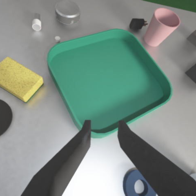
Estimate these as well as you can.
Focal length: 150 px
Input: right of the claw: the roll of tape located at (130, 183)? Answer in JSON.
Output: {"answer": true}
Input: Does the end effector need a leftward or rightward shift to align with the tray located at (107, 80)? Answer in JSON.
Output: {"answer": "right"}
Input: distance left right from fingers to the sponge located at (16, 79) in inches? Answer in JSON. Count right as positive.
Output: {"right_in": -7.9}
Input: For alignment with the cap located at (57, 40), what lateral step should the arm take in inches? Answer in JSON. Count right as positive.
Output: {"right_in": -4.7}
Input: Is the tray still farther away than 30 inches along the line the tool tip is pointing? Answer in JSON.
Output: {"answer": false}
Input: Operator here: in the gripper camera, should I jog up or down to aim at the cap located at (57, 40)? Answer in JSON.
Output: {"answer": "up"}
Input: Using the camera on my hand, how far up or down is the roll of tape from where I point in inches? Answer in JSON. Positive means down.
Output: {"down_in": 8.4}
